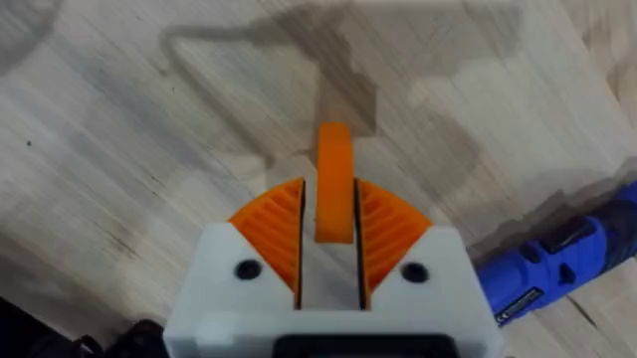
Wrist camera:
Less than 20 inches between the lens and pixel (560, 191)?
Yes
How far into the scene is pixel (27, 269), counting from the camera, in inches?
11.2 inches
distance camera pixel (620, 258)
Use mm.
252 millimeters
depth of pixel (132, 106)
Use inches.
9.4 inches
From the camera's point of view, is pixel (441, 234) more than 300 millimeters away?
No
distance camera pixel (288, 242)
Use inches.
6.4 inches
